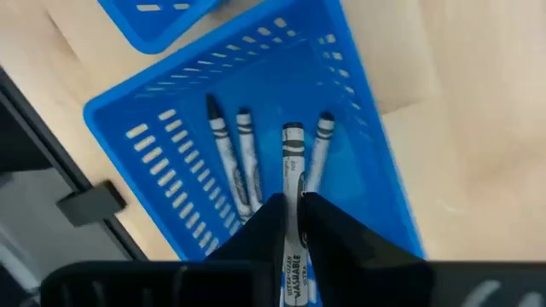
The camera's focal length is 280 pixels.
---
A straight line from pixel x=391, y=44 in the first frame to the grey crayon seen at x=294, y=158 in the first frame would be 8.1 cm long.
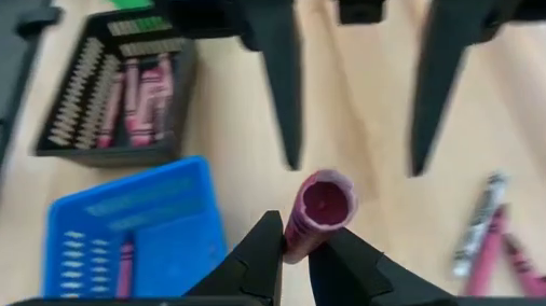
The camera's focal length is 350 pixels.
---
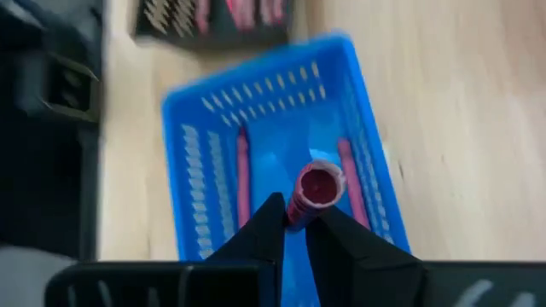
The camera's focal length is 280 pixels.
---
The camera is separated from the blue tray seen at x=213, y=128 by 19.5 cm.
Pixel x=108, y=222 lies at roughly 23.8 cm from the camera.
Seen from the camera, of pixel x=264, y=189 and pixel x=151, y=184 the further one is pixel x=151, y=184.
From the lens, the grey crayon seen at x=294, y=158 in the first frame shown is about 10.3 cm away.
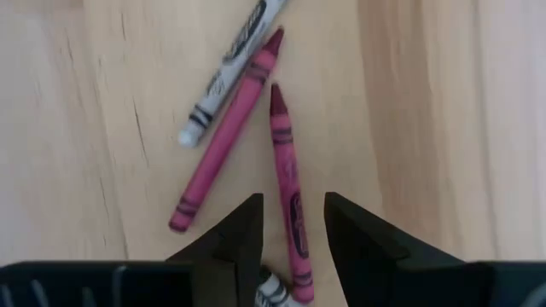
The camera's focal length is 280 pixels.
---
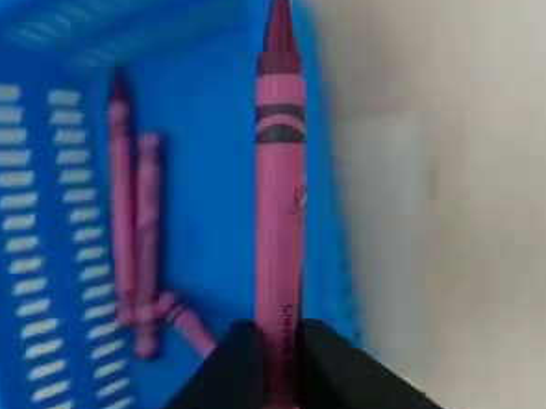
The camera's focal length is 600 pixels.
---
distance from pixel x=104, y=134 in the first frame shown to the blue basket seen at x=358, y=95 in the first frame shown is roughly 10.5 cm
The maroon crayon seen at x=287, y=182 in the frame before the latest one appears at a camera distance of 11.2 cm.
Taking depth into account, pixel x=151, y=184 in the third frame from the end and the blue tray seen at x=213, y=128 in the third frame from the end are 8.1 cm apart.
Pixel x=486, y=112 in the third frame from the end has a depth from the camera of 16.2 cm.
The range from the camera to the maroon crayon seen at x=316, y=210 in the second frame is 6.5 cm.
